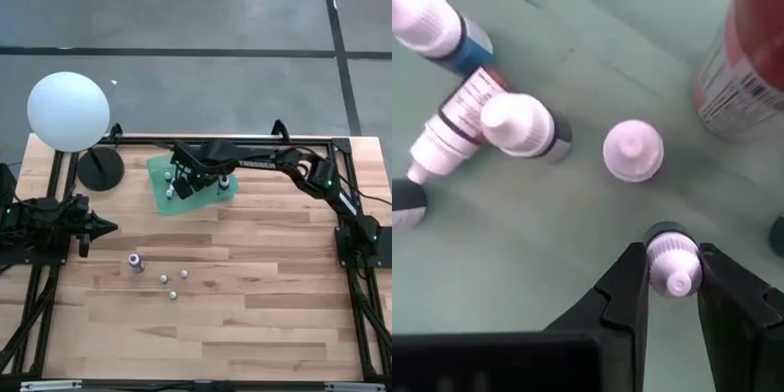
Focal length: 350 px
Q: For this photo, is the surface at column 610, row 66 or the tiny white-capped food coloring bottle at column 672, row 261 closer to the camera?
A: tiny white-capped food coloring bottle at column 672, row 261
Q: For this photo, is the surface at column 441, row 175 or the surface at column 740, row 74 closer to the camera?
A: surface at column 740, row 74
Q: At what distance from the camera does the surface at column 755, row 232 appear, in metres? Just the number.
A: 0.129
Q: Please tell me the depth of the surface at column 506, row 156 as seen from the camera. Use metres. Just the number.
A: 0.144
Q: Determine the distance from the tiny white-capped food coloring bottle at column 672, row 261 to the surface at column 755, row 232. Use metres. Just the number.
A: 0.057
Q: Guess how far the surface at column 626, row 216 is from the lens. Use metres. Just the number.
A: 0.137
